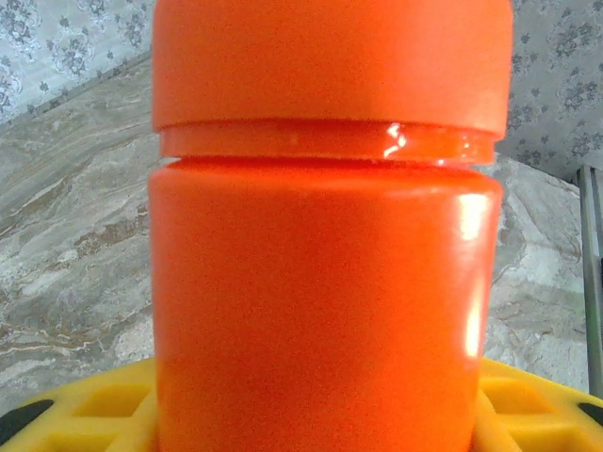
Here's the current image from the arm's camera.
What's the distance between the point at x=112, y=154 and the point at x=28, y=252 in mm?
around 153 mm
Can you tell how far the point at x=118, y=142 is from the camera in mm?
around 465 mm
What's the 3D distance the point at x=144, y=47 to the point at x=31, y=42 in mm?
around 194 mm
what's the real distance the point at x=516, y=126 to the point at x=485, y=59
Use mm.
around 695 mm
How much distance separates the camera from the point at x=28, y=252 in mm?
around 350 mm
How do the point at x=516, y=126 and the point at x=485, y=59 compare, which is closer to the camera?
the point at x=485, y=59
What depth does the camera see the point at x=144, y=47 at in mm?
around 615 mm
